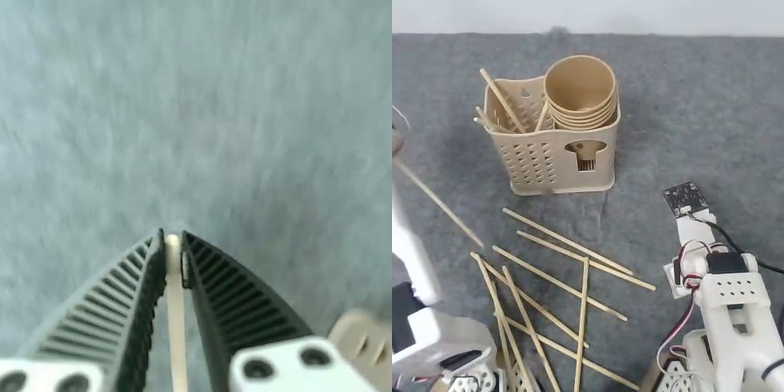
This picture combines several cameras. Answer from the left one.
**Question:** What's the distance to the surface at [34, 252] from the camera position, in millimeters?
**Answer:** The camera is separated from the surface at [34, 252] by 219 mm.

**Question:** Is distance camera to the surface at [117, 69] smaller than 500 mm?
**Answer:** yes

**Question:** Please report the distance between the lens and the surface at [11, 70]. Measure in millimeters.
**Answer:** From the lens, the surface at [11, 70] is about 223 mm away.

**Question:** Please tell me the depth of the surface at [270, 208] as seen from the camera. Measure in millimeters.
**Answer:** Seen from the camera, the surface at [270, 208] lies at a depth of 248 mm.

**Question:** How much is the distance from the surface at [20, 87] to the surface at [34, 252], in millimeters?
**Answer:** Straight-line distance, the surface at [20, 87] to the surface at [34, 252]: 98 mm.

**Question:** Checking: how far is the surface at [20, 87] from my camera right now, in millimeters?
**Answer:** Measured from the camera, the surface at [20, 87] is 224 mm away.

